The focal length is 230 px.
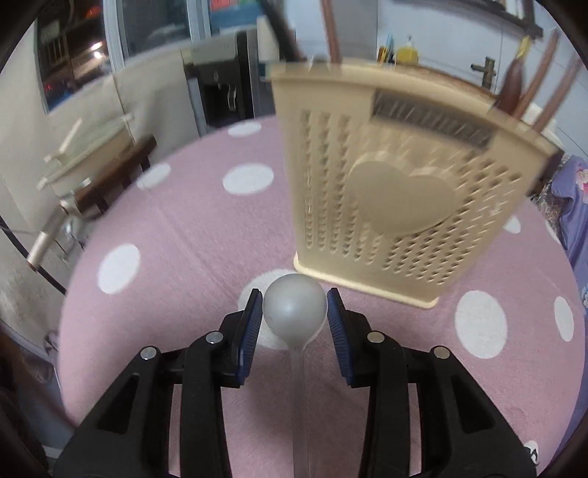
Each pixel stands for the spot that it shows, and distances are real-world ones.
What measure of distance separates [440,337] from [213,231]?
242mm

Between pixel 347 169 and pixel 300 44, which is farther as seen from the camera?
pixel 300 44

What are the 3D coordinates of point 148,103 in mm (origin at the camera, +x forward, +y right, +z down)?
(647, -588, -537)

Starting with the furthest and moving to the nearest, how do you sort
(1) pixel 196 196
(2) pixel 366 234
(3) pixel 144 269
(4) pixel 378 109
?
(1) pixel 196 196
(3) pixel 144 269
(2) pixel 366 234
(4) pixel 378 109

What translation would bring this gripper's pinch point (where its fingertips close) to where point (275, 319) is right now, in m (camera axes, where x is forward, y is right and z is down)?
(-0.014, -0.011, 0.007)

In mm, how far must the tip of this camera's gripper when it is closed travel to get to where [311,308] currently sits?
16

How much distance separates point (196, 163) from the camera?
340 millimetres

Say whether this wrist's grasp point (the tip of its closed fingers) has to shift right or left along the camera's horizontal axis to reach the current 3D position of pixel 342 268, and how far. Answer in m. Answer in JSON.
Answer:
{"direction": "right", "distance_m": 0.036}

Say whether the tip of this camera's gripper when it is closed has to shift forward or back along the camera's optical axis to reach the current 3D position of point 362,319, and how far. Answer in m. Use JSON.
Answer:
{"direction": "back", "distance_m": 0.034}

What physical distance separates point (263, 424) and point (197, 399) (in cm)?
10.2

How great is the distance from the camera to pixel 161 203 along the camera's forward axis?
0.275 metres

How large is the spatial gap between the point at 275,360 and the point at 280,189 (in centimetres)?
19.6

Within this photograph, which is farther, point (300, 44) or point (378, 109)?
point (300, 44)

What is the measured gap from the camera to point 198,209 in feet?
0.850

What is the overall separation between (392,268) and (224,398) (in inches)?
5.96

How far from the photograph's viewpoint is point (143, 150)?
16.21 inches

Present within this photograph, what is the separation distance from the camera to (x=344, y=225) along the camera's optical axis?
0.135 meters

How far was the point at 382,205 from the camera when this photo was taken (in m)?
0.110

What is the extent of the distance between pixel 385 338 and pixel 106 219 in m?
0.386

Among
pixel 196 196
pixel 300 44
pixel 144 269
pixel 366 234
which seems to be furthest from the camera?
pixel 300 44

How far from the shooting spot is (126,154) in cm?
38.4

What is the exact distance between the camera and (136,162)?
396 mm

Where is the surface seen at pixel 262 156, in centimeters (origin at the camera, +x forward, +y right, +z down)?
(33.4, -5.0, -12.6)

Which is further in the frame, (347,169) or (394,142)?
(347,169)

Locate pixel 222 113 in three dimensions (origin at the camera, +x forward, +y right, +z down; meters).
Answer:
(0.824, -0.307, -0.527)

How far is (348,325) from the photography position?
0.089 m

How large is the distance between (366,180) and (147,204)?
303 millimetres
